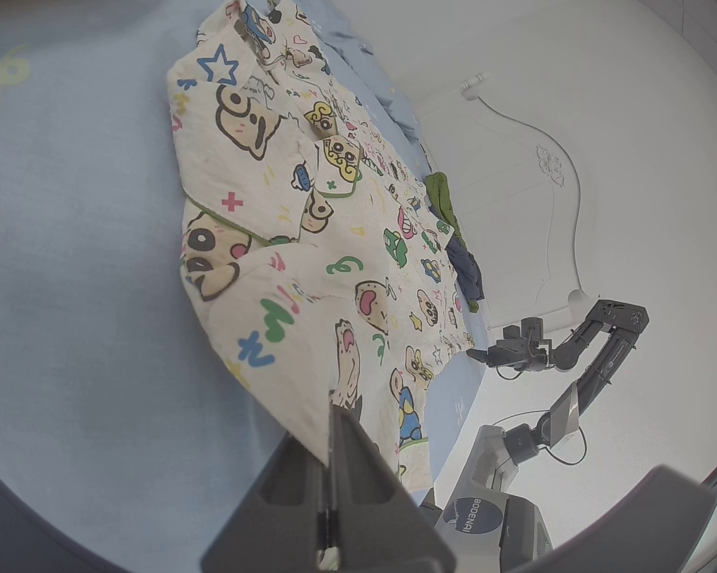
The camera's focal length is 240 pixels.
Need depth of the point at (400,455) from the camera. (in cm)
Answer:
15.4 centimetres
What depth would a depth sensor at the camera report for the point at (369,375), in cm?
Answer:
13.1 centimetres
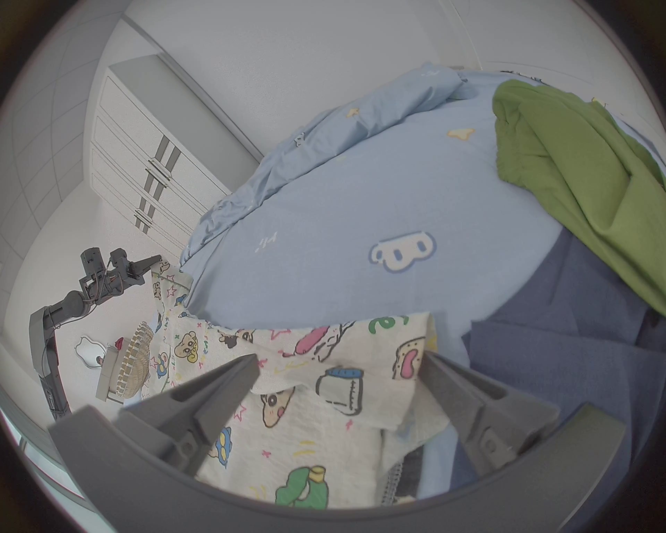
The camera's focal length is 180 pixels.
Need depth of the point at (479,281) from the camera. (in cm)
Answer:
9.1 centimetres
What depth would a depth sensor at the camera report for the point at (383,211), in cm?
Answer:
17.2 centimetres
